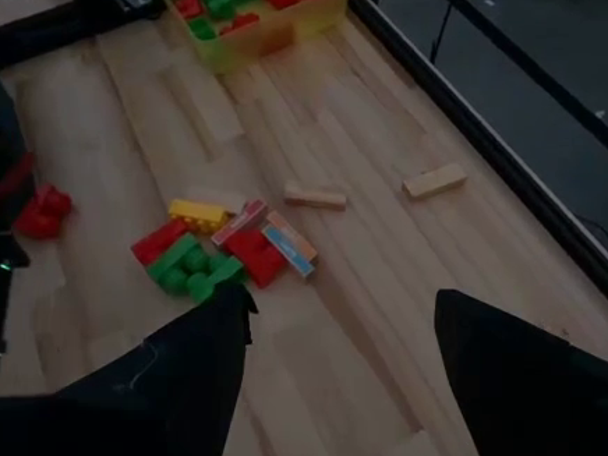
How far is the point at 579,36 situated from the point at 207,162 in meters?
1.954

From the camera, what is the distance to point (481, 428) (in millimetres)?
87

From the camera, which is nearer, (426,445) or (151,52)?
(426,445)

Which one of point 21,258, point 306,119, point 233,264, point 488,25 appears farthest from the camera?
point 488,25

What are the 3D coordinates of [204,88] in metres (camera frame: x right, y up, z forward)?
(-0.146, 0.204, 0.663)

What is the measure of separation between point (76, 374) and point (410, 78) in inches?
22.44

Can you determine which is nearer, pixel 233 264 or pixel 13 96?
pixel 233 264

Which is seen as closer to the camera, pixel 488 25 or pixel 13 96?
pixel 13 96

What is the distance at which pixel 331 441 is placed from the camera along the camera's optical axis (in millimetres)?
436

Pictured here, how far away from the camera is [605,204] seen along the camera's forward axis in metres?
1.510

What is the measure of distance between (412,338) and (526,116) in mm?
1513

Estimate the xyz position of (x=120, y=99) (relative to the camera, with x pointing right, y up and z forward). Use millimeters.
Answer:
(-269, 188, 662)

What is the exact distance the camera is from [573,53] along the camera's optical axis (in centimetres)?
184.2

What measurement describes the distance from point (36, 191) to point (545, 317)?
0.610 m

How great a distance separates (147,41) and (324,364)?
1.882 ft

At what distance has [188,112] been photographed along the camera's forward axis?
64.2 cm

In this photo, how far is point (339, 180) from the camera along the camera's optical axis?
0.576 m

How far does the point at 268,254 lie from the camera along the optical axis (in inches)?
19.99

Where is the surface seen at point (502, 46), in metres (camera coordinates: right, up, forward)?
(0.829, 0.757, 1.876)

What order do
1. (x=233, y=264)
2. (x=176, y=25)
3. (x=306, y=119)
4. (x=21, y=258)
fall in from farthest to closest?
(x=176, y=25)
(x=306, y=119)
(x=233, y=264)
(x=21, y=258)

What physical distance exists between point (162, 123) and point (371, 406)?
0.459m

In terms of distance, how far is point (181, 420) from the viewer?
0.211 ft

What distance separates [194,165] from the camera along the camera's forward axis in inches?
23.52
